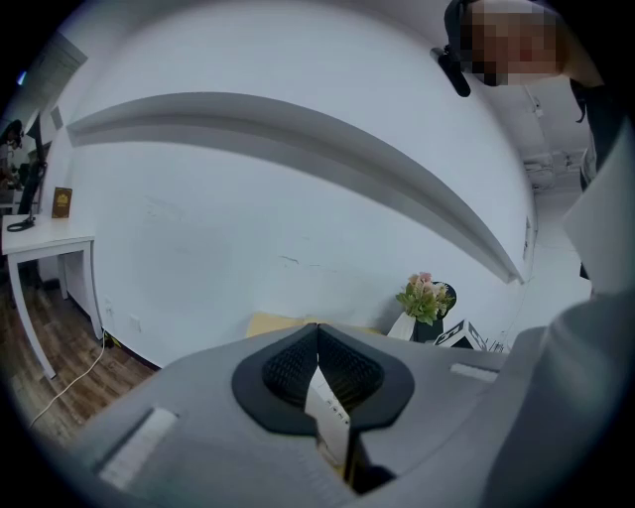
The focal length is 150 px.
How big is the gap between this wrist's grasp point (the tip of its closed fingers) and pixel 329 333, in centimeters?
1.9

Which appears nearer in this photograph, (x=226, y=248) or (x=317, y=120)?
(x=317, y=120)

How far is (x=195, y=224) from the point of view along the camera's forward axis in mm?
523

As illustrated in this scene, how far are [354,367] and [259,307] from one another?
0.628m

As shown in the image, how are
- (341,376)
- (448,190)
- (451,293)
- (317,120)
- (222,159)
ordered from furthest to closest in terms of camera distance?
(451,293)
(448,190)
(222,159)
(317,120)
(341,376)

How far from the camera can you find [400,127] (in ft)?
1.466

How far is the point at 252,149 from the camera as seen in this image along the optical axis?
532 mm

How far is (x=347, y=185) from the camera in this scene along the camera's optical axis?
622mm

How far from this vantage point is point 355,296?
68.7cm

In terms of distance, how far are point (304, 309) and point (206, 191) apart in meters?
0.659

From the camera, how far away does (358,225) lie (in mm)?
652

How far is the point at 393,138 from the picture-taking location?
449 millimetres

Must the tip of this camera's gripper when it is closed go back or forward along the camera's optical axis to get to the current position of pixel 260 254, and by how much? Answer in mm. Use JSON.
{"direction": "forward", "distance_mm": 476}

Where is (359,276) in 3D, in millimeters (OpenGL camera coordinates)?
(195, -114, -680)

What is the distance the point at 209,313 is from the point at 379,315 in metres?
0.837

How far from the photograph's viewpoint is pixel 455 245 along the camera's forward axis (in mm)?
819

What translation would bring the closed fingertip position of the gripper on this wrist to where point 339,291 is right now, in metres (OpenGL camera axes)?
(0.092, -0.127, -0.558)

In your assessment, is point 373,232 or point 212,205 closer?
point 212,205

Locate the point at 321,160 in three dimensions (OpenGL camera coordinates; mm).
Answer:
(17, 398, -588)

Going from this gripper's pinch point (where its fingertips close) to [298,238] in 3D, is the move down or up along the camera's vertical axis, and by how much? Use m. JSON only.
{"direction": "up", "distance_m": 0.108}

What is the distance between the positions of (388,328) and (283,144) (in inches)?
42.45

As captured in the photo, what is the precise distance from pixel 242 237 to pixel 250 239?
0.034 metres

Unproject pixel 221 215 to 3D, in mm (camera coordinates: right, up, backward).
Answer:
(-392, 148, -541)

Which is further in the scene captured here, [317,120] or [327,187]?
[327,187]

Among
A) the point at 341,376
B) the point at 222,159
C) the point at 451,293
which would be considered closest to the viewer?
the point at 341,376

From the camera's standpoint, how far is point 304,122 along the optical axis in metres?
0.471

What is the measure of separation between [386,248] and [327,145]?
55.3 centimetres
